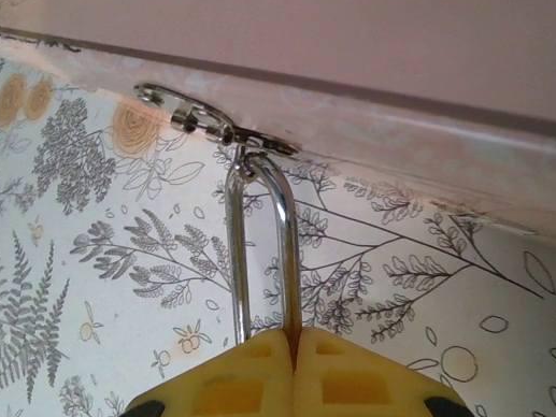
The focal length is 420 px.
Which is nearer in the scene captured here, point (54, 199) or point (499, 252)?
point (499, 252)

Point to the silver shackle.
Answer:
[234,258]

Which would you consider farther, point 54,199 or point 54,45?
point 54,199

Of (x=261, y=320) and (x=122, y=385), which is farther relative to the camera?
(x=122, y=385)

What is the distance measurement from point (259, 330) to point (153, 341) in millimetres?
52

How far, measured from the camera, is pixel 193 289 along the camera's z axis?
165 millimetres

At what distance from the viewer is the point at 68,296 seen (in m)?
0.207

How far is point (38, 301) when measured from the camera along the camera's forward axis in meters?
0.221

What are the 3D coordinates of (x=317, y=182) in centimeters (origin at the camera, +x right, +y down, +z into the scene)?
(1.4, -0.9, 14.4)

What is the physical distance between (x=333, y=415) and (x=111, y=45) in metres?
0.071

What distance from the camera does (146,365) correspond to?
170 mm

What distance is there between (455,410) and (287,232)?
0.070 meters

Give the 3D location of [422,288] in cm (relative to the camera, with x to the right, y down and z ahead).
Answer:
(4.1, 2.3, 11.9)

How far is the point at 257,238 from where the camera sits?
0.153 metres

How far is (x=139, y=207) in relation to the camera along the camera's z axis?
192 millimetres

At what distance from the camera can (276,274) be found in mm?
145

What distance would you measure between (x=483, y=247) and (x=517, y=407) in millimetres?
39

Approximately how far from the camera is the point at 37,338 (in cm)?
21.5
